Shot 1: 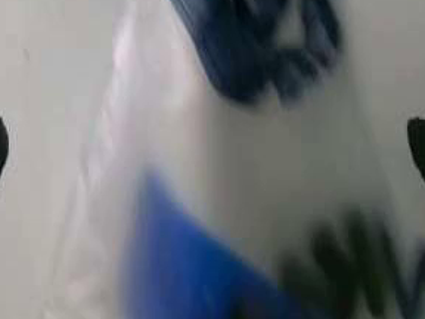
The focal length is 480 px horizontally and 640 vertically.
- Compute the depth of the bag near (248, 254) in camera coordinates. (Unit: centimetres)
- 20.2 cm.
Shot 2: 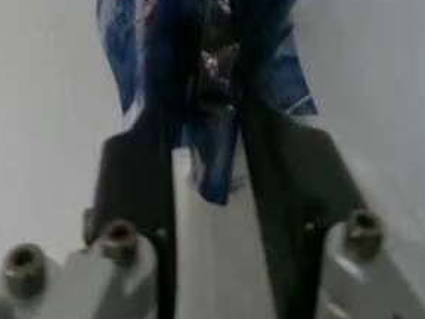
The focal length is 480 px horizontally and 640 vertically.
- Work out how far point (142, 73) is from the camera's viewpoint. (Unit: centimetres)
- 12.7 cm.
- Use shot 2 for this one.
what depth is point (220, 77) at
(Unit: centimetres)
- 12.7 cm.
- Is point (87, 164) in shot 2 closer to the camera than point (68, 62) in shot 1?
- Yes.
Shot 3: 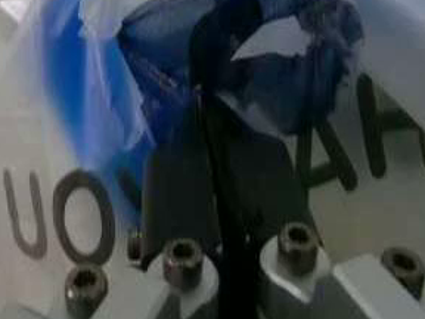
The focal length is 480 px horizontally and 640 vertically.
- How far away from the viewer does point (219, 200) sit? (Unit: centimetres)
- 11.1 cm.
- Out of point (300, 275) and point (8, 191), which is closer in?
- Point (300, 275).
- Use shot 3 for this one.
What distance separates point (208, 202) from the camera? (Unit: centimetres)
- 10.7 cm.
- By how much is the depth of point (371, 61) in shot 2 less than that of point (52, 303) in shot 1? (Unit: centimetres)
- 12.8 cm.
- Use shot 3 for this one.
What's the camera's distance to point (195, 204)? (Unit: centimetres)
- 10.6 cm.
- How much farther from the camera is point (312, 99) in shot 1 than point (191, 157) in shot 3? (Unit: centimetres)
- 5.7 cm.
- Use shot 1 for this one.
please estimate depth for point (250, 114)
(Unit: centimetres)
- 18.7 cm.
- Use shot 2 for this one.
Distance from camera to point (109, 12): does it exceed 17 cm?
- No.
